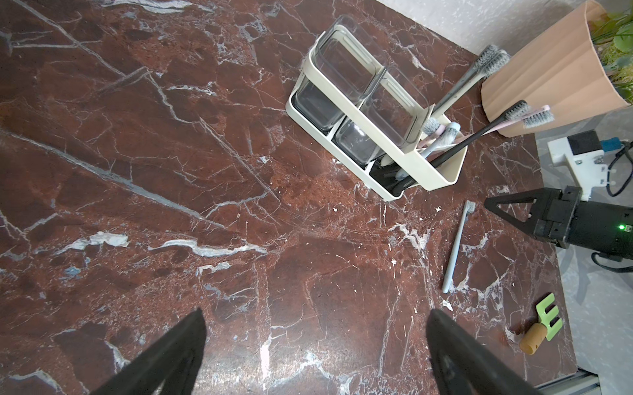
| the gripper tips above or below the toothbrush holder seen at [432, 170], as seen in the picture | below |
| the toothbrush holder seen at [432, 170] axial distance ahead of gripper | 19.0cm |
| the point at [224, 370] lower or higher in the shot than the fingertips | lower |
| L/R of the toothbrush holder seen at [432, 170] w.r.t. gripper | right |
